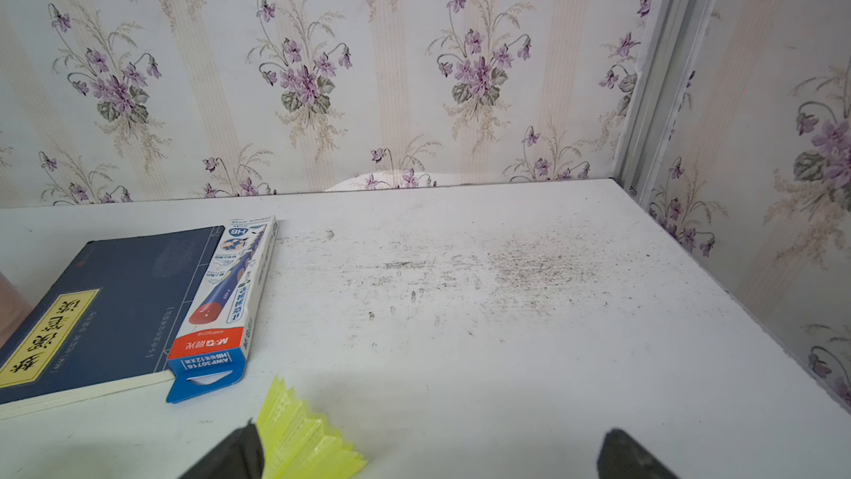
Query: Is the shuttlecock skirt at column 307, row 457 right of the gripper or left of it?
Result: left
